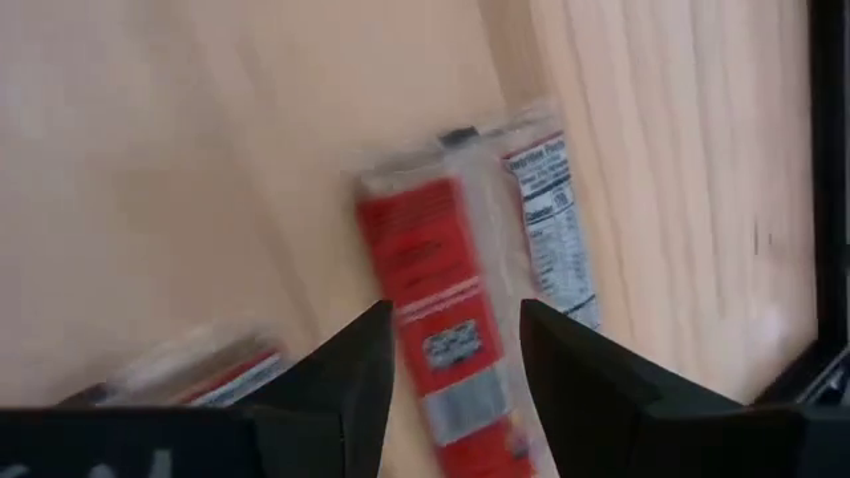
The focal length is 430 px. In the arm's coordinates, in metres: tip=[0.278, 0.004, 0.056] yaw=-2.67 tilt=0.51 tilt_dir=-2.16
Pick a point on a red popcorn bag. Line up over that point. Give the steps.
Red popcorn bag: pixel (445, 318)
Going straight down, the gripper lands at: (376, 272)
Gap right in the image ≈ 0.029 m
Gap up in the image ≈ -0.020 m
Image right, in the arm's axes = (cos(yaw), sin(yaw)) = (cos(-2.67), sin(-2.67)) = (-0.891, -0.454)
Image up, in the arm's axes = (-sin(yaw), cos(yaw)) = (0.454, -0.891)
Move = gap right × image right + gap up × image up = 0.029 × (-0.891, -0.454) + (-0.020) × (0.454, -0.891) = (-0.035, 0.005) m
Target = tip + move = (0.278, 0.004) + (-0.035, 0.005) = (0.243, 0.009) m
Distance to move = √((-0.035)² + 0.005²) = 0.035 m
Lined up already (within 0.02 m)? 0.035 ≥ 0.02, so no
